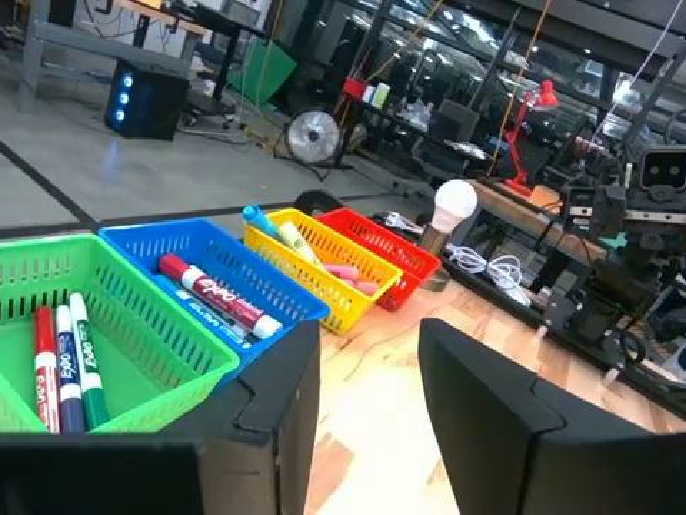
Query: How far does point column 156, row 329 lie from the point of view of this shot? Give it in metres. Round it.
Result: Maybe 0.30 m.
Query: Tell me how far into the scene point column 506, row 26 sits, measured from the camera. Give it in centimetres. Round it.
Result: Depth: 444 cm.
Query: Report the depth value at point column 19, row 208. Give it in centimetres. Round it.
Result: Estimated at 194 cm.
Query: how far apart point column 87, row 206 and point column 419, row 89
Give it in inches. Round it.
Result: Best guess: 135 in.
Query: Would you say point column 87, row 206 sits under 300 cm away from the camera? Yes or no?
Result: yes
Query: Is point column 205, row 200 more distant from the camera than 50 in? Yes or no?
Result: yes
